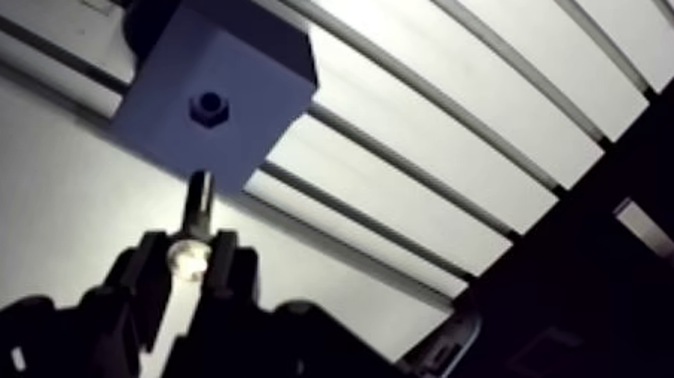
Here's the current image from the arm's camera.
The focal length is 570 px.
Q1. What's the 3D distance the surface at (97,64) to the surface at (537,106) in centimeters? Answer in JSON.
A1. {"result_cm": 28}

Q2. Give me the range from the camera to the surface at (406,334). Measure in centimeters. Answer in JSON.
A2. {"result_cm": 45}

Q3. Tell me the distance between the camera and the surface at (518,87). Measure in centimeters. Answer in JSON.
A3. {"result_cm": 35}

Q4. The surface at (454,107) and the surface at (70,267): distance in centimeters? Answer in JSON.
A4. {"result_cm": 29}

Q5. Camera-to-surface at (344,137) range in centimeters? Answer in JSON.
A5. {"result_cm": 36}

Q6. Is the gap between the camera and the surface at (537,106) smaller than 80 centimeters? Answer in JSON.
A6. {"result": true}

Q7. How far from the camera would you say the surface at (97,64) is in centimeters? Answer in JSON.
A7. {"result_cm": 31}

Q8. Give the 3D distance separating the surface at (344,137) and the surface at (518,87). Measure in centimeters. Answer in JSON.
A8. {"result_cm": 12}

